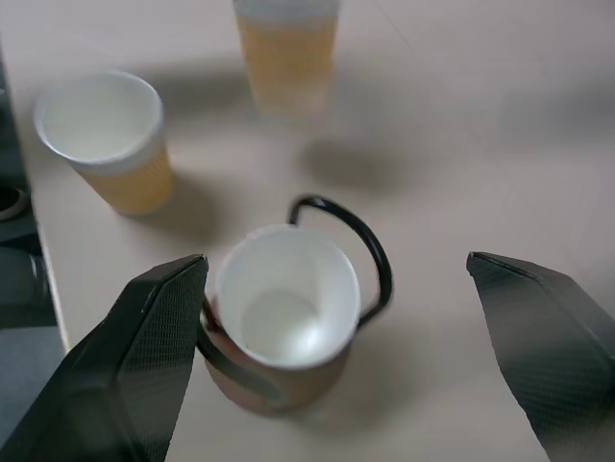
farther of the surface at <458, 113> and the surface at <262, 63>: the surface at <458, 113>
shallower of the surface at <290, 250> and the surface at <128, 295>: the surface at <128, 295>
sensor-to-surface at <327, 431> distance: 24.7cm
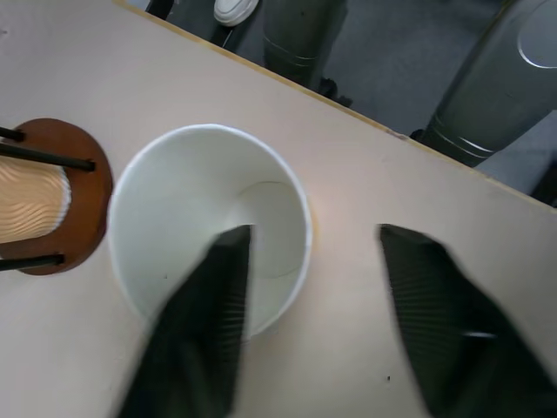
farther of the surface at <482, 196> and the surface at <211, 12>: the surface at <211, 12>
shallower of the surface at <50, 144> and the surface at <496, 118>: the surface at <50, 144>
sensor-to-surface at <124, 225> distance: 12.7cm
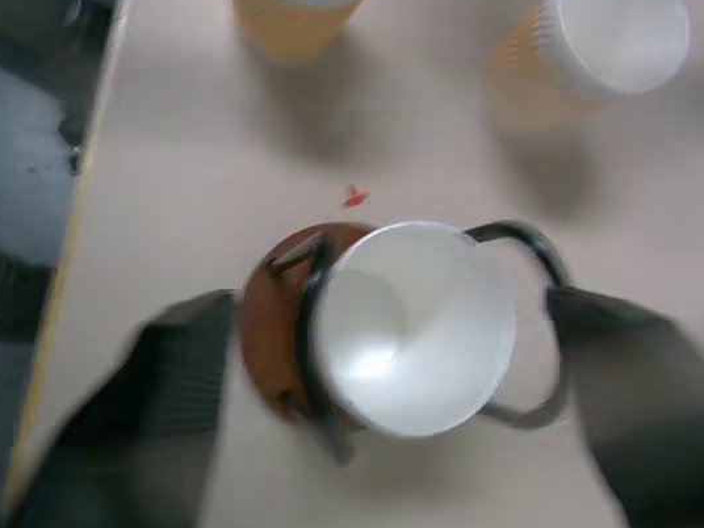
farther of the surface at <87, 406> and the surface at <279, 125>: the surface at <279, 125>
sensor-to-surface at <196, 198> distance: 25.3cm
